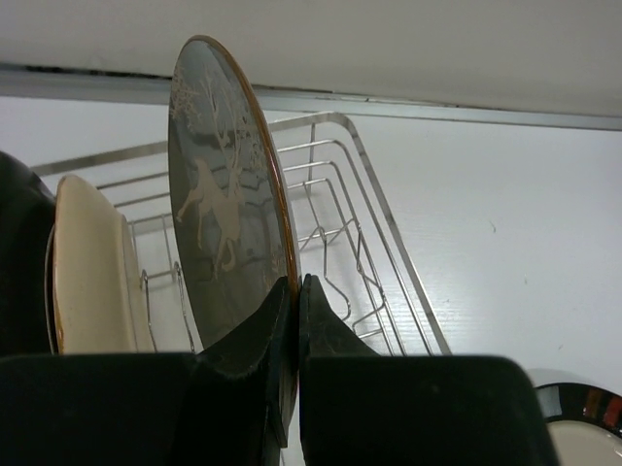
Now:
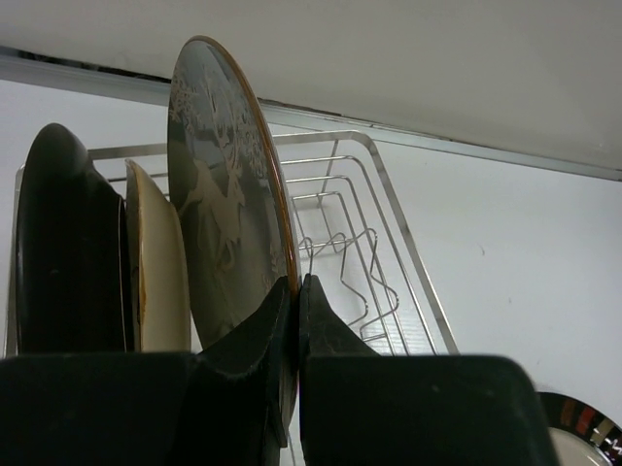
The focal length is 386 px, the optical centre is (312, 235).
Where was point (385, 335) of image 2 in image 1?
[380, 333]
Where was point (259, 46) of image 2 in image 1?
[230, 28]
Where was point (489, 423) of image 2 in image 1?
on the gripper
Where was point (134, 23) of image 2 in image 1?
[99, 21]
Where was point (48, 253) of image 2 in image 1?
out of view
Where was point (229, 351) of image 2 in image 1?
on the gripper
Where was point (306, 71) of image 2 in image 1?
[285, 49]
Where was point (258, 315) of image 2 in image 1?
on the gripper
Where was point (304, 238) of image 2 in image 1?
hidden
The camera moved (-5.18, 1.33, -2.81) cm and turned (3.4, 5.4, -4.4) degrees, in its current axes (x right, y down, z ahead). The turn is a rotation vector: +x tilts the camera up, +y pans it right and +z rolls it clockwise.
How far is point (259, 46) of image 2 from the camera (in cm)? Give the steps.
In image 1: (230, 28)
Lens distortion: small
Corrected for the turn = (230, 28) rotated by (-3.4, -5.4, 4.4) degrees = (210, 45)
Parallax in x = 210 - 259 = -49 px
Pixels from centre = 210 - 312 = -102 px
Depth = (focal length × move right - pixels from centre × move ahead) / parallax = (386 × (-5.18) - (-102) × (-2.81)) / (-49) = (-1999.48 - 286.62) / (-49) = -2286.1 / (-49) = 46.7 cm
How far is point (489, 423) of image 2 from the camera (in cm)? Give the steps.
In image 1: it moves with the camera, so can't triangulate
Depth by eye ≈ 3.0 cm
